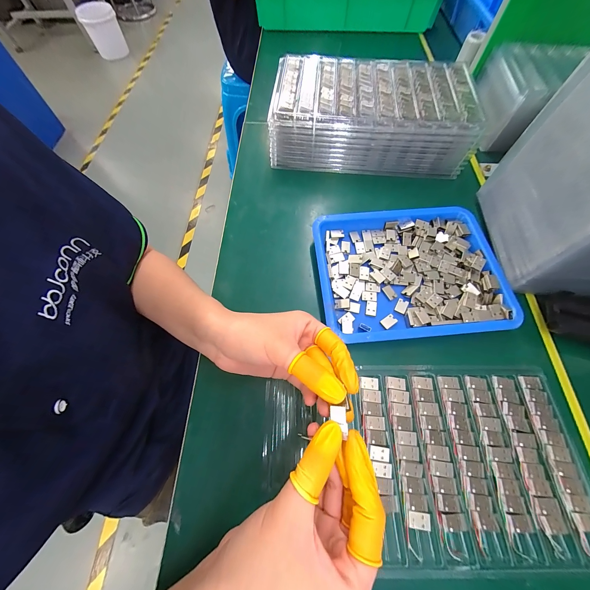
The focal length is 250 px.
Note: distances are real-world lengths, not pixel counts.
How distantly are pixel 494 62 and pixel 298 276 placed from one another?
518 mm

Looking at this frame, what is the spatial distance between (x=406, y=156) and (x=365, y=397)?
348mm

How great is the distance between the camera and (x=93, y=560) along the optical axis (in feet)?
2.537

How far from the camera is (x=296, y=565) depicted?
0.430ft

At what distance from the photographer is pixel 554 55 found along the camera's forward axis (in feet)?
1.341

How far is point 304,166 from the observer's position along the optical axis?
40.2 cm

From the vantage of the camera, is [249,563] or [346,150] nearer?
[249,563]

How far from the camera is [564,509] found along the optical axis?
214 millimetres

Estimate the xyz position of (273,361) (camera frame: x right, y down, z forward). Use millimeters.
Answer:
(-16, 51, 190)

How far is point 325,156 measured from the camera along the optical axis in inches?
15.16

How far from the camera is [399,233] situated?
0.337 m

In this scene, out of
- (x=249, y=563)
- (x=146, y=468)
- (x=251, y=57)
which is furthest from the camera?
(x=251, y=57)

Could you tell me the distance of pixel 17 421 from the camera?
0.543 ft

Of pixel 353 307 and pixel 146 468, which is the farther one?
pixel 146 468

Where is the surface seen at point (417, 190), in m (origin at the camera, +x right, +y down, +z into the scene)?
(0.202, -0.173, 0.409)

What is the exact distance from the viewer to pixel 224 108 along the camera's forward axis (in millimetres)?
1186

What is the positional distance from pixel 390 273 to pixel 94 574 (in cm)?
121.5

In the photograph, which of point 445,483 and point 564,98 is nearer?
point 445,483

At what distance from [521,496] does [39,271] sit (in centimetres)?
43.8

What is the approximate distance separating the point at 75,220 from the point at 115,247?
4.2 centimetres

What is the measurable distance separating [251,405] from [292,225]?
0.243m

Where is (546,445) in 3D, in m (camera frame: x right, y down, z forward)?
(0.238, 0.142, 0.234)

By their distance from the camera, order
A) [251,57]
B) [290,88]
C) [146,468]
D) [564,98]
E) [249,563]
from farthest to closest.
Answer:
1. [251,57]
2. [290,88]
3. [146,468]
4. [564,98]
5. [249,563]
